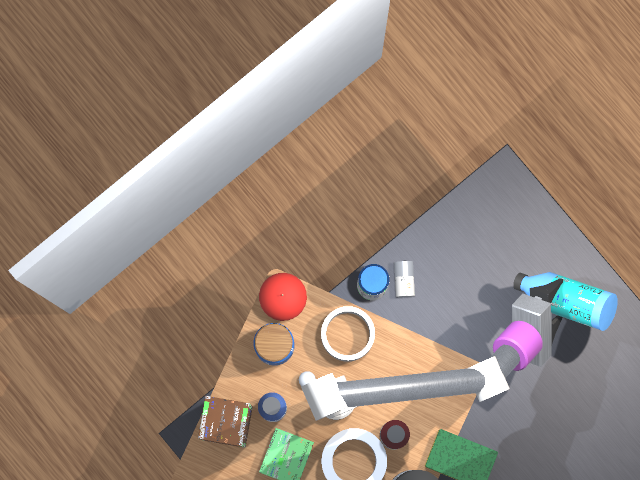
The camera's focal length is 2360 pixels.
* **the jar seen at x=274, y=344 depth value:** 4.02 meters
* **the can seen at x=373, y=282 depth value:** 4.00 meters
* **the battery seen at x=404, y=279 depth value:** 4.10 meters
* **the sponge seen at x=460, y=457 depth value:** 4.07 meters
